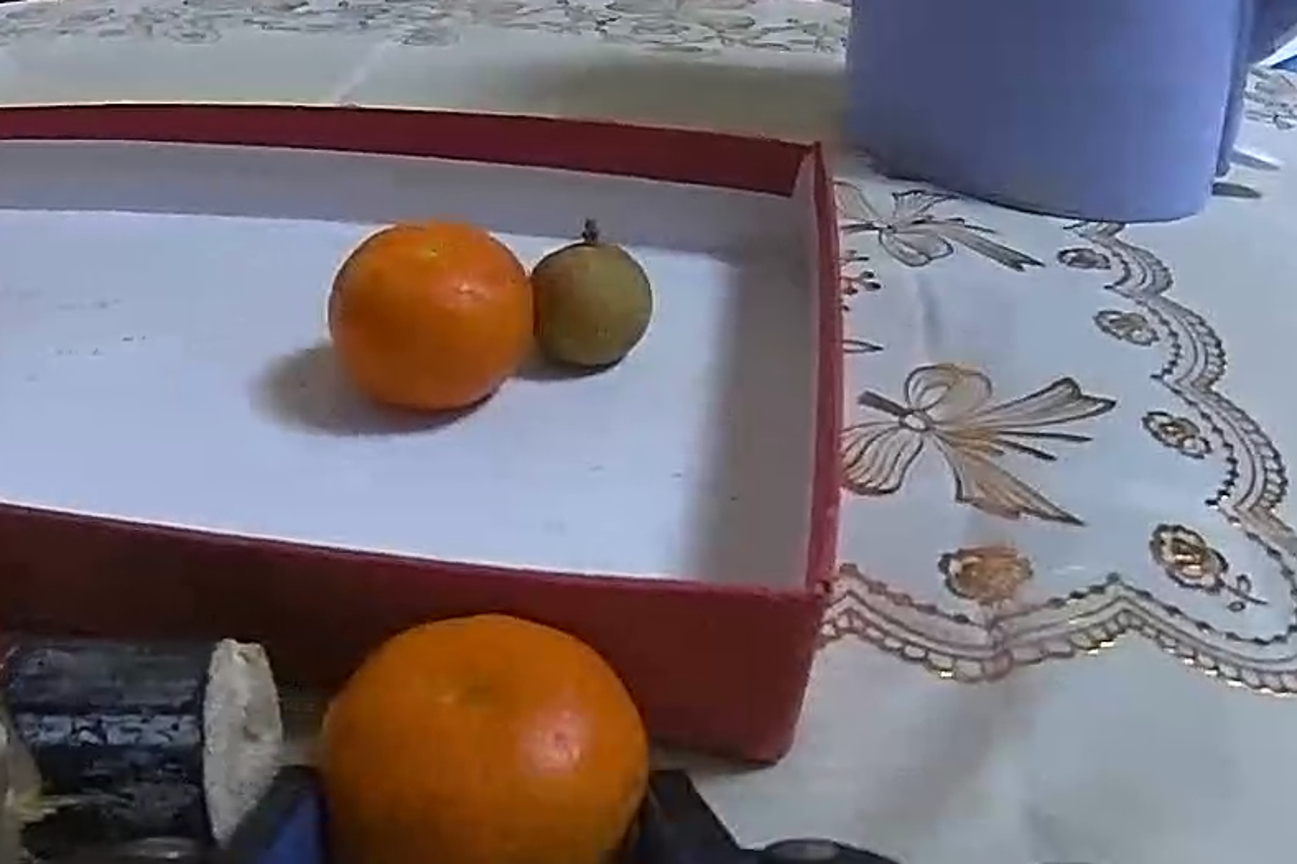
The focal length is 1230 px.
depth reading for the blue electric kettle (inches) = 13.9
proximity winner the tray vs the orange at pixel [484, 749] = orange
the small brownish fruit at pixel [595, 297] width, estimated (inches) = 1.2
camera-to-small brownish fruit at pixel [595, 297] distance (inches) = 10.6
